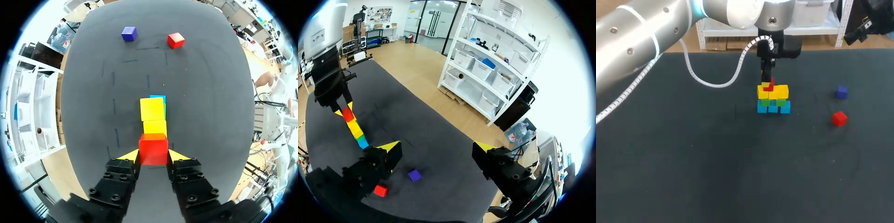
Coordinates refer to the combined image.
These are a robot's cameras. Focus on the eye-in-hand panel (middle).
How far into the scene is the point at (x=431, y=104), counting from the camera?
~146.4 centimetres
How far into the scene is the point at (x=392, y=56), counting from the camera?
~210.7 centimetres
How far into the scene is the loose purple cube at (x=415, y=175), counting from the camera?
~22.3 centimetres
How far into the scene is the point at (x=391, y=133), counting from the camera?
~31.4 centimetres
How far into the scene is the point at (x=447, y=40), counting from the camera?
~264.7 centimetres
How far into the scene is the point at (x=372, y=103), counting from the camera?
~36.4 centimetres
